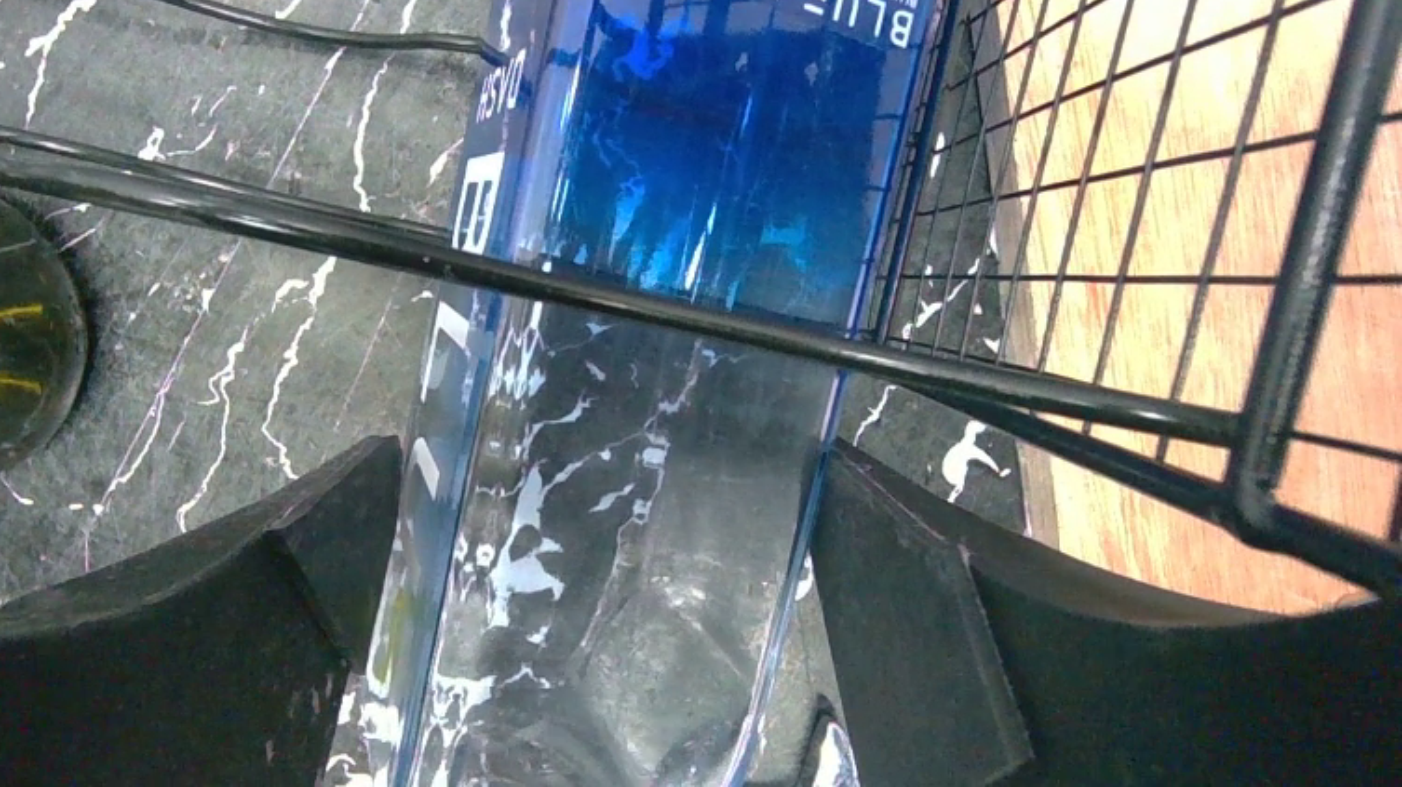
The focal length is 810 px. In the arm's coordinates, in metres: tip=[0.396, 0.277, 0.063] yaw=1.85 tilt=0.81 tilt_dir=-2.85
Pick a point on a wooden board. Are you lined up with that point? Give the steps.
Wooden board: at (1086, 136)
Going straight down, the gripper lands at: (603, 452)
Error right in the image ≈ 0.106 m
Error up in the image ≈ 0.063 m
Image right, in the arm's axes = (cos(yaw), sin(yaw)) = (cos(1.85), sin(1.85)) = (-0.276, 0.961)
Image up, in the arm's axes = (-sin(yaw), cos(yaw)) = (-0.961, -0.276)
Move = error right × image right + error up × image up = 0.106 × (-0.276, 0.961) + 0.063 × (-0.961, -0.276) = (-0.090, 0.084) m
Goal = tip + move = (0.396, 0.277) + (-0.090, 0.084) = (0.306, 0.361) m
Distance to move = √((-0.090)² + 0.084²) = 0.123 m
Lined up (within 0.02 m)? 0.123 ≥ 0.02, so no
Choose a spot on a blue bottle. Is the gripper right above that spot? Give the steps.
Blue bottle: at (686, 134)
Going straight down, the gripper lands at: (603, 452)
Error right in the image ≈ 0.012 m
Error up in the image ≈ 0.051 m
Image right, in the arm's axes = (cos(yaw), sin(yaw)) = (cos(1.85), sin(1.85)) = (-0.276, 0.961)
Image up, in the arm's axes = (-sin(yaw), cos(yaw)) = (-0.961, -0.276)
Move = error right × image right + error up × image up = 0.012 × (-0.276, 0.961) + 0.051 × (-0.961, -0.276) = (-0.052, -0.003) m
Goal = tip + move = (0.396, 0.277) + (-0.052, -0.003) = (0.344, 0.274) m
Distance to move = √((-0.052)² + (-0.003)²) = 0.052 m
Lined up (within 0.02 m)? 0.052 ≥ 0.02, so no
